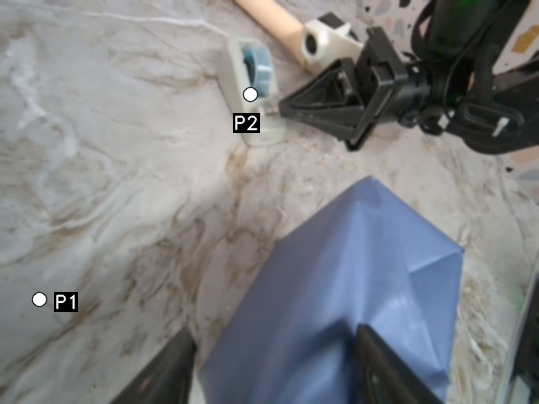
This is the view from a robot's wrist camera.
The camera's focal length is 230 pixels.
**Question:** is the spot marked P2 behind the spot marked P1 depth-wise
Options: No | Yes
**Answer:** Yes

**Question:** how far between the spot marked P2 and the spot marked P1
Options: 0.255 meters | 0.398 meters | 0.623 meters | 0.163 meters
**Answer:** 0.255 meters

